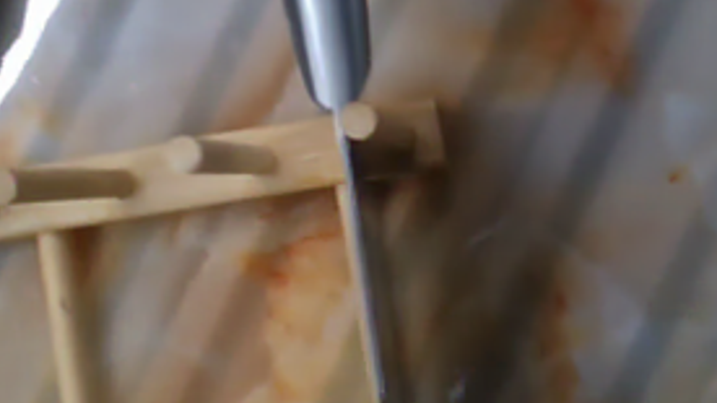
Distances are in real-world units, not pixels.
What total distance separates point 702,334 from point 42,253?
207 millimetres

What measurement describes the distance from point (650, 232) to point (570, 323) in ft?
0.12

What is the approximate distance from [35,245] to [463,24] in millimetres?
155

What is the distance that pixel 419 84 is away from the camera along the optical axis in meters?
0.37

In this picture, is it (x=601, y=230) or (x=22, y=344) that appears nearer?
(x=601, y=230)

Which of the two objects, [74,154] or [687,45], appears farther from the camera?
[74,154]

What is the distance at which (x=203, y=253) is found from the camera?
0.38 meters

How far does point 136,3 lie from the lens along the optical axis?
0.38m

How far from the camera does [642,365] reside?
361mm

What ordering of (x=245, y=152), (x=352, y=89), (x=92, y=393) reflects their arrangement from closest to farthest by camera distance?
1. (x=352, y=89)
2. (x=245, y=152)
3. (x=92, y=393)

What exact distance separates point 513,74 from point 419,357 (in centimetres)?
9.4

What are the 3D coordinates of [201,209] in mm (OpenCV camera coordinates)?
(-50, 2, 380)

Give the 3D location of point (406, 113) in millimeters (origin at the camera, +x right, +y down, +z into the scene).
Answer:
(15, -27, 360)

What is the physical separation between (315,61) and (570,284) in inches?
5.12

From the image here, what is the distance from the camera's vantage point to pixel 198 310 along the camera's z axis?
1.247ft

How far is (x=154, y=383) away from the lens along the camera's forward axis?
1.253 feet

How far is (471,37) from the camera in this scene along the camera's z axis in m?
0.37

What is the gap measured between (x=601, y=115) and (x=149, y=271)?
0.498ft

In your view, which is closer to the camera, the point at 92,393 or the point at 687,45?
the point at 687,45

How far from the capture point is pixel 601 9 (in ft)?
1.19

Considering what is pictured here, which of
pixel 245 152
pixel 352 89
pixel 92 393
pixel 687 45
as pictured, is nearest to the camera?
pixel 352 89

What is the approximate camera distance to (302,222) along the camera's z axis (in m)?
0.38

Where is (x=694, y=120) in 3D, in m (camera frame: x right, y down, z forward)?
(0.104, -0.025, 0.358)
